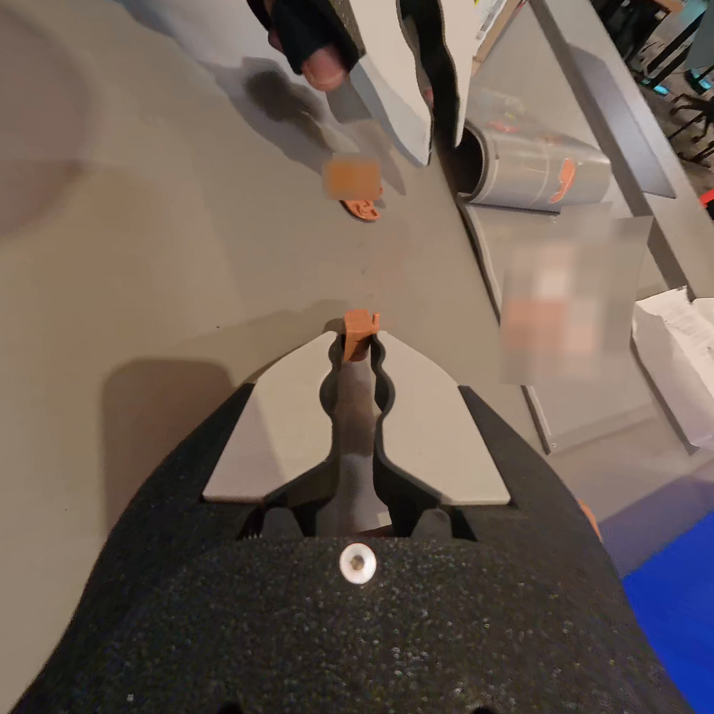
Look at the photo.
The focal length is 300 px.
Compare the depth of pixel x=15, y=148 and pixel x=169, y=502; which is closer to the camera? pixel x=169, y=502
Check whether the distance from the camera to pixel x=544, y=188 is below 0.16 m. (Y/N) N
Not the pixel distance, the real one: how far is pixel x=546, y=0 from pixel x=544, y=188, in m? 0.47 m
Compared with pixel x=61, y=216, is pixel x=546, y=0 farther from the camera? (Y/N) Y
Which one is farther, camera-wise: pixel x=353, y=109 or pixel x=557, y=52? pixel x=557, y=52
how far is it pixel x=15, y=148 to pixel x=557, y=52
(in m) 0.59 m
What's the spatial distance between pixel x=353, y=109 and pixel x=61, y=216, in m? 0.15 m
